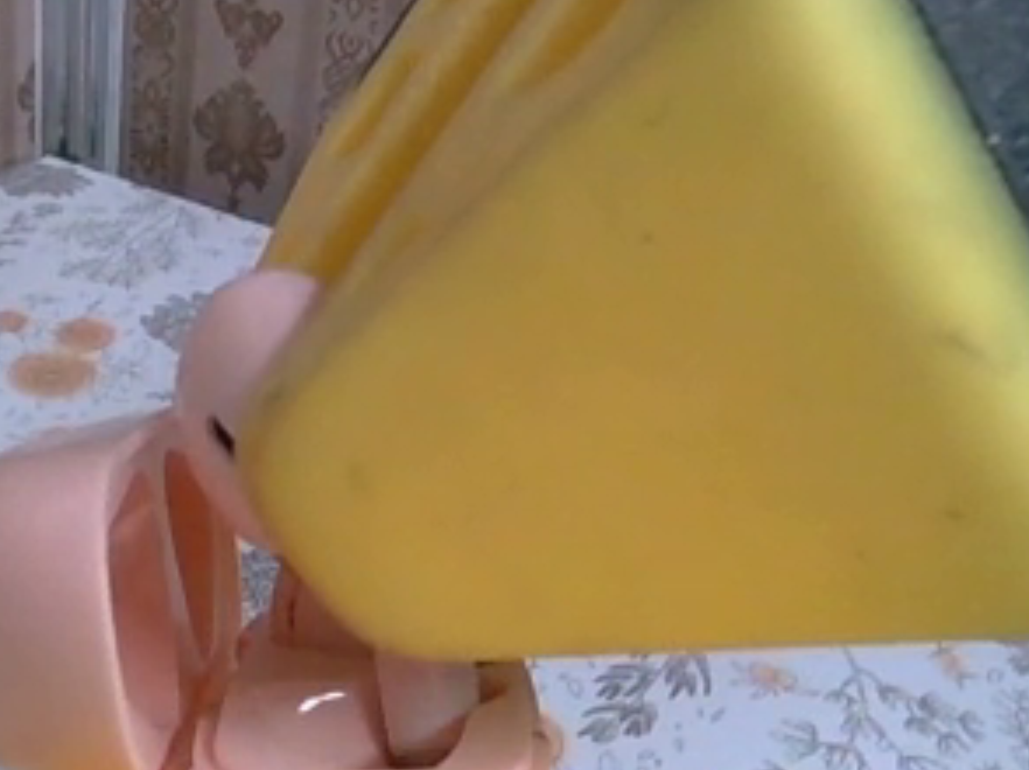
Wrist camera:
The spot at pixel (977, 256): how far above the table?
~306 millimetres

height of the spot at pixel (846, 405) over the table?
~299 millimetres

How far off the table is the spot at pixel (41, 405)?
~0 millimetres

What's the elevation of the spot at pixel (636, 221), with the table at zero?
~304 millimetres

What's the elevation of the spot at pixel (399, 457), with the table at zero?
~290 millimetres

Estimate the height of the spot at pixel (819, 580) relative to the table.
~290 millimetres

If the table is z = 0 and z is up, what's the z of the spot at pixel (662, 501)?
~292 millimetres

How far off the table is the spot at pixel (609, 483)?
~292 millimetres

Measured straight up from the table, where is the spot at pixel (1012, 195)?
~308 millimetres

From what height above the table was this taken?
~324 millimetres

